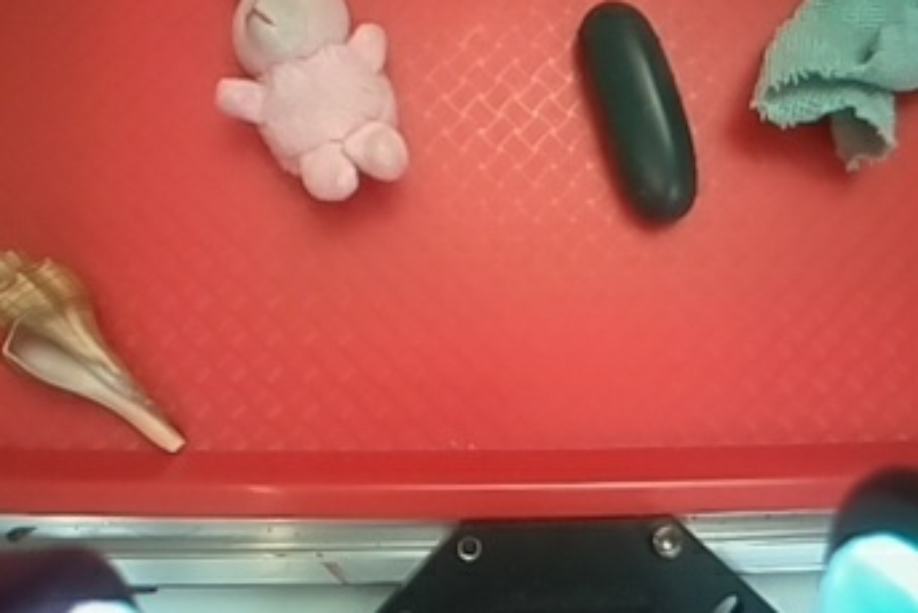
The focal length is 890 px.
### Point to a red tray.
x=491, y=459

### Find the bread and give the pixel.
not in frame

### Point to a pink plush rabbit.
x=306, y=52

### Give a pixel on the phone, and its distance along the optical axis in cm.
not found

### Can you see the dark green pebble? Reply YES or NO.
YES

